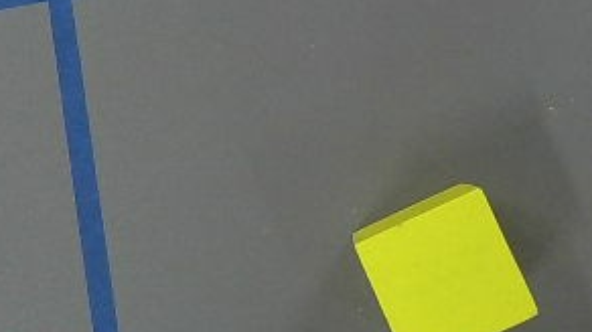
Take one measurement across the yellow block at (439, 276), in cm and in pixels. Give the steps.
Actual span ≈ 5.0 cm
Edges: (380, 303), (508, 245)
Span in the image = √((508 - 380)² + (303 - 245)²) = 141 px
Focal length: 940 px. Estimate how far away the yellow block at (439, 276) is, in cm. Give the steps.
Distance = focal length × actual span / span in the image = 940 × 5.0 / 141 = 33.3 cm
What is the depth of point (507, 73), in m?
0.393
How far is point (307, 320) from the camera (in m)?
0.382
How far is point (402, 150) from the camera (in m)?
0.390
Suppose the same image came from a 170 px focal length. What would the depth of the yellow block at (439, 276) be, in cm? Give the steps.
Distance = focal length × actual span / span in the image = 170 × 5.0 / 141 = 6.0 cm
